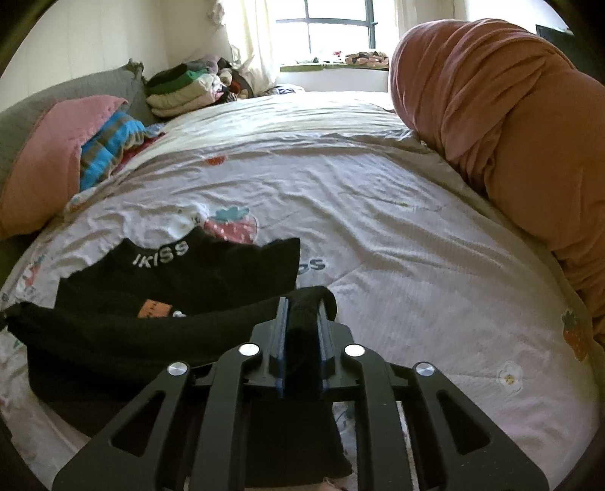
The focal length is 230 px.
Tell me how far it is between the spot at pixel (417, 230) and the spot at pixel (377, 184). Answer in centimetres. approximately 12.0cm
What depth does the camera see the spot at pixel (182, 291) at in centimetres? approximately 22.6cm
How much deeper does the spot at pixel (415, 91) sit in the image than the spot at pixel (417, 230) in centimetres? approximately 5.3cm
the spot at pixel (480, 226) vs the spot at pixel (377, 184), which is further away the spot at pixel (377, 184)
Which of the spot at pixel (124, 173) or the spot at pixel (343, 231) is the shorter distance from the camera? the spot at pixel (343, 231)
